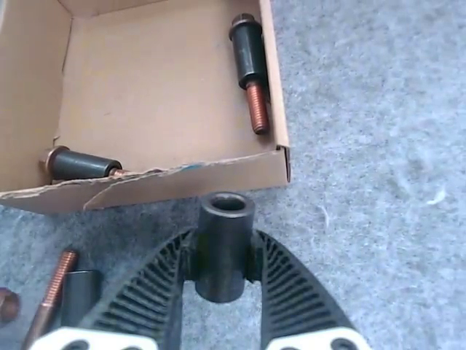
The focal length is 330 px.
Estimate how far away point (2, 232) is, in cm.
20.2
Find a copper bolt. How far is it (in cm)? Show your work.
Location: (10, 304)
Opposite edges: (10, 290), (10, 321)
Size in the image = 321 − 290 = 31 px
Physical size ≈ 1.7 cm
Distance = focal length × physical size ÷ size in the image = 330 × 1.7 ÷ 31 = 18.1 cm
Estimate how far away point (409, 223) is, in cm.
16.3
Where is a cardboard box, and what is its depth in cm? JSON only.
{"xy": [128, 82], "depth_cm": 22.0}
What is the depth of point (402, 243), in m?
0.161
